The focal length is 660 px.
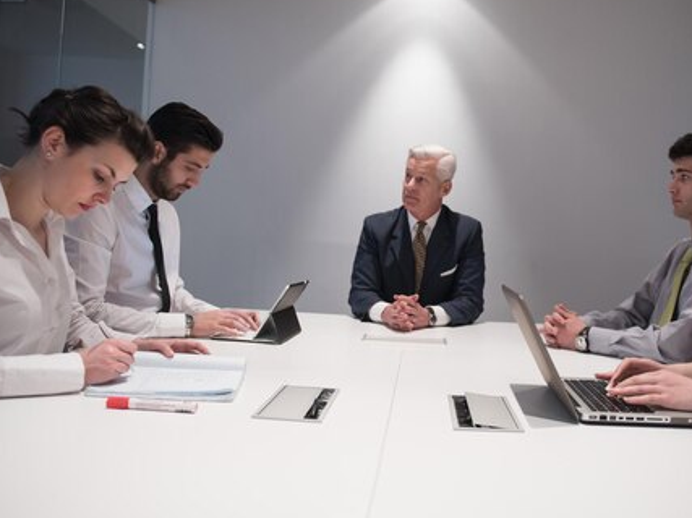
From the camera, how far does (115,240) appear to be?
2.58 metres

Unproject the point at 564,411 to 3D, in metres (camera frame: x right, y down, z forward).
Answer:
(0.51, 0.36, 1.50)

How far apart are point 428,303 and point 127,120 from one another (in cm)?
195

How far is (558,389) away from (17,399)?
1.21m

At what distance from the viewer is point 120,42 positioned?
435cm

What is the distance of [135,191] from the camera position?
2.64 m

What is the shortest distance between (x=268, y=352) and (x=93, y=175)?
0.77m

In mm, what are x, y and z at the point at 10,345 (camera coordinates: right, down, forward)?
(-811, 209, 1683)

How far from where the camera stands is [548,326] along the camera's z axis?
99.3 inches

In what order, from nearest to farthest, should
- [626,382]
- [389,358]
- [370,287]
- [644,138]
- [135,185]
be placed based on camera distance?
[626,382]
[389,358]
[135,185]
[370,287]
[644,138]

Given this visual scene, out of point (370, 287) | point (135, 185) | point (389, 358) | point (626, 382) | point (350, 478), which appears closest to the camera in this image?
point (350, 478)

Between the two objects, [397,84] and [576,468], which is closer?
[576,468]

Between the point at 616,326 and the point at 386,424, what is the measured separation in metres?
1.79

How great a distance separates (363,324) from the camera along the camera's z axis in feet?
9.45

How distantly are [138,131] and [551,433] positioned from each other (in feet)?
4.28

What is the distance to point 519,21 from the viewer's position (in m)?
4.41

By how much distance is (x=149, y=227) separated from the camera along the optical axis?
8.75 ft

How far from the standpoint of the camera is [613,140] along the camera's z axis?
172 inches

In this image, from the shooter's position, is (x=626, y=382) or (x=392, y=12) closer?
(x=626, y=382)

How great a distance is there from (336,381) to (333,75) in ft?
10.7

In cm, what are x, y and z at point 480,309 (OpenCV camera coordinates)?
(65, 25, 315)

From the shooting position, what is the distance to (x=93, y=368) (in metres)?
1.57

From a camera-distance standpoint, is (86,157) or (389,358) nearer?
(86,157)
